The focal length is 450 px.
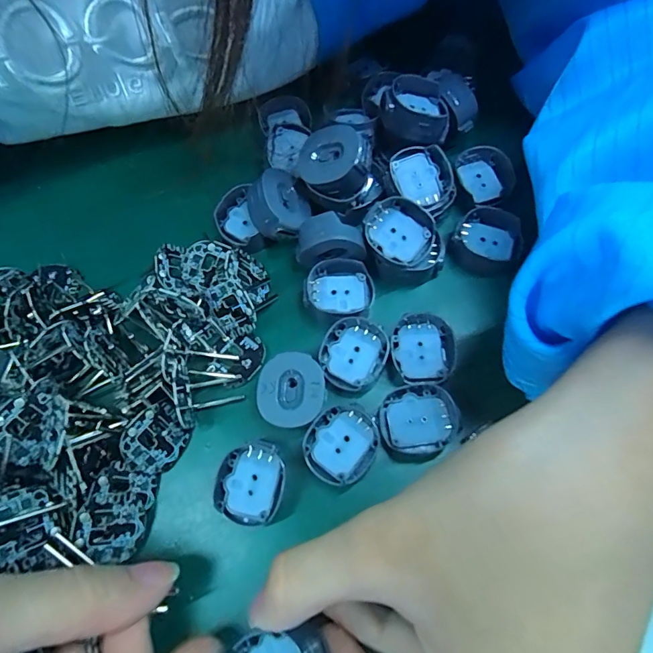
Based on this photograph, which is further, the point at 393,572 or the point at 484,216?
the point at 484,216

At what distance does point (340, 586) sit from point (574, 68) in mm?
188

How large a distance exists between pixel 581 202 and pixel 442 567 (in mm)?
91

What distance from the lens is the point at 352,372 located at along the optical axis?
0.567ft

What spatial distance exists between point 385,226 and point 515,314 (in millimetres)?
81

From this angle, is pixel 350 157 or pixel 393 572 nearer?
pixel 393 572

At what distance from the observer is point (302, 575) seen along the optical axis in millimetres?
115

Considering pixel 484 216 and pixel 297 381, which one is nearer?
pixel 297 381

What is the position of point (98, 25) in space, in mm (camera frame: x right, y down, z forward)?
(-85, -112, 166)

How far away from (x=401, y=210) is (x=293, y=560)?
5.24 inches

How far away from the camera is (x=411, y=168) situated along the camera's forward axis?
0.624 ft

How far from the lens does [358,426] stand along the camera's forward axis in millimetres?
166

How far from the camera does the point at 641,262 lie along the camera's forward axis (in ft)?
0.29

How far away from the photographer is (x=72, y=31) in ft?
0.54

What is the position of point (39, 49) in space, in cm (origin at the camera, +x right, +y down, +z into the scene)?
(-10.8, -10.4, 16.7)

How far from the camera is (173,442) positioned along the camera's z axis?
16.8cm

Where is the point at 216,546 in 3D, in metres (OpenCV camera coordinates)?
(-0.041, 0.082, 0.167)

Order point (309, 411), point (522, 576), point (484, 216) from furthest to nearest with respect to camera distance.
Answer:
point (484, 216) → point (309, 411) → point (522, 576)

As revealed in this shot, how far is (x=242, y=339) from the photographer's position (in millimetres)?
185

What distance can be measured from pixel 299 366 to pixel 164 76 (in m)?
0.13

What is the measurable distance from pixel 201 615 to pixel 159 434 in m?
0.07

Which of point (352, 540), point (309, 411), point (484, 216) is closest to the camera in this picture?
point (352, 540)

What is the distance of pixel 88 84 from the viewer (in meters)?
0.18
